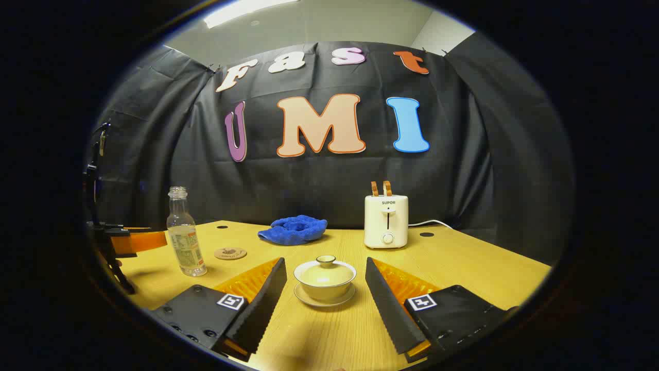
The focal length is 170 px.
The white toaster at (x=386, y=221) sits 0.455 meters from the camera.
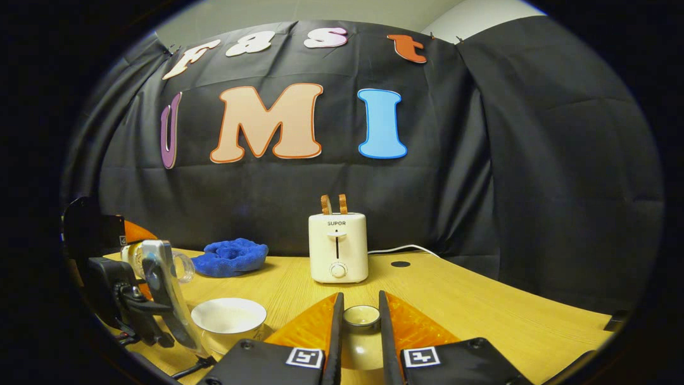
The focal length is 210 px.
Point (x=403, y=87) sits 0.722 meters from the camera.
